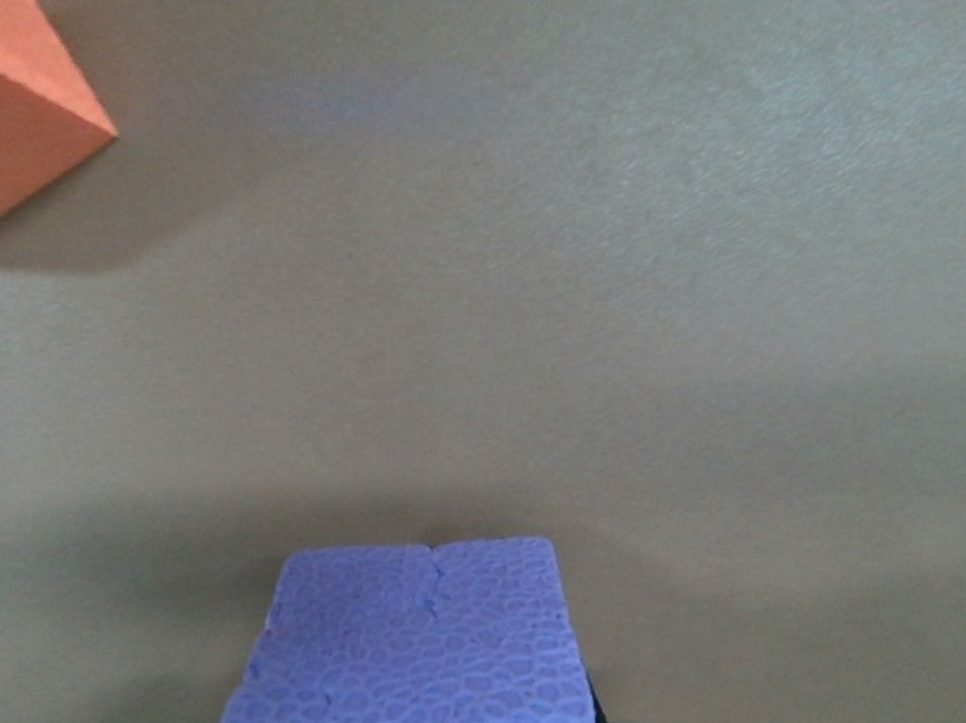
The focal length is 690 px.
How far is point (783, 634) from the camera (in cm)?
18.5
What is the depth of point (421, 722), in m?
0.107
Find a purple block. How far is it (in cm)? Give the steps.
Pixel: (414, 684)
Opposite edges: (236, 694), (589, 694)
Apparent size = 589 - 236 = 353 px
Real size ≈ 5.8 cm
Depth = focal length × real size / apparent size = 690 × 5.8 / 353 = 11.3 cm
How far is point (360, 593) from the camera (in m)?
0.140
